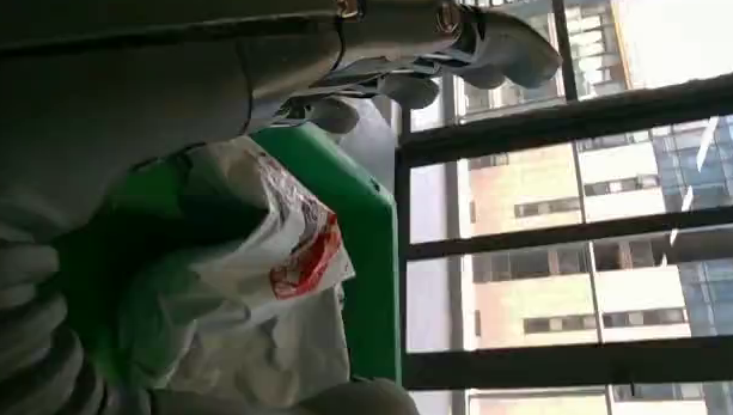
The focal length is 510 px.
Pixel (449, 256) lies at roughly 140.5 cm from the camera.
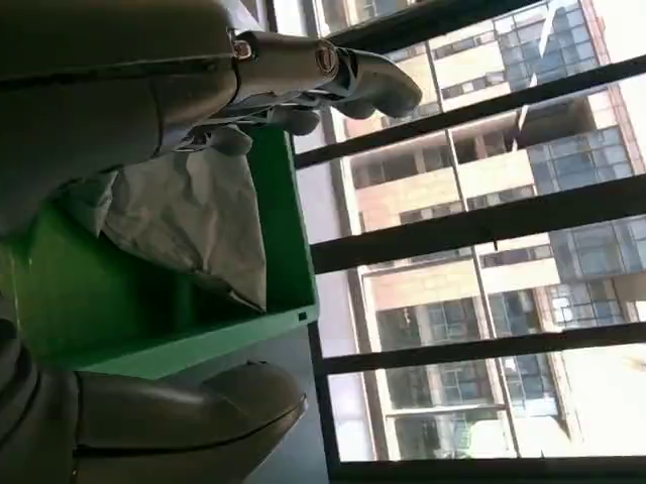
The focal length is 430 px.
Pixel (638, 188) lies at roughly 107.5 cm from the camera.
